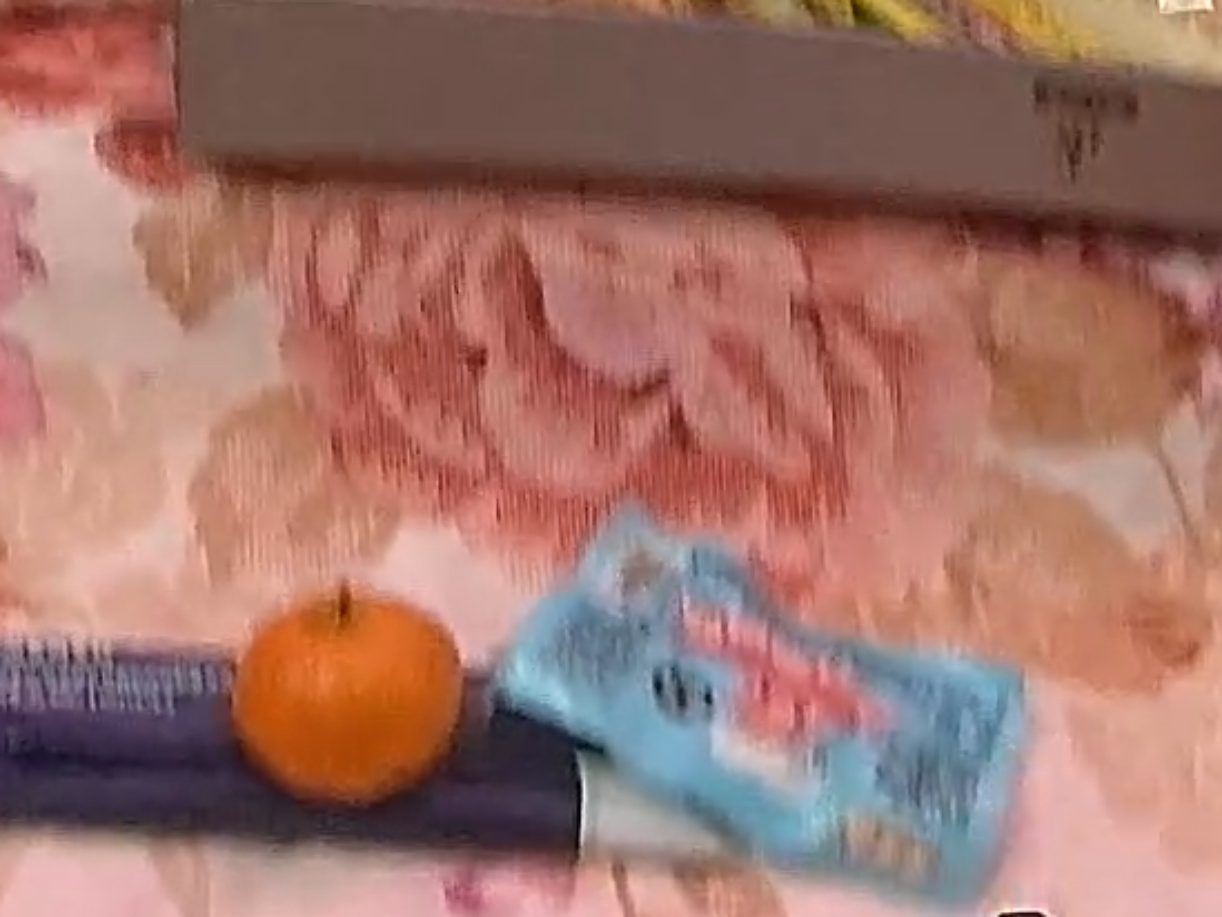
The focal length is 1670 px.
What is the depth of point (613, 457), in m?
0.335
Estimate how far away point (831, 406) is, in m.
0.338
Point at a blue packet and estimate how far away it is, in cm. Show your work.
Pixel: (846, 757)
Edge pixels: (532, 612), (1005, 814)
Apparent size = √((1005 − 532)² + (814 − 612)²) = 514 px
Physical size ≈ 9.0 cm
Depth = focal length × physical size / apparent size = 1670 × 9.0 / 514 = 29.2 cm
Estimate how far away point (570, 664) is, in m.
0.282
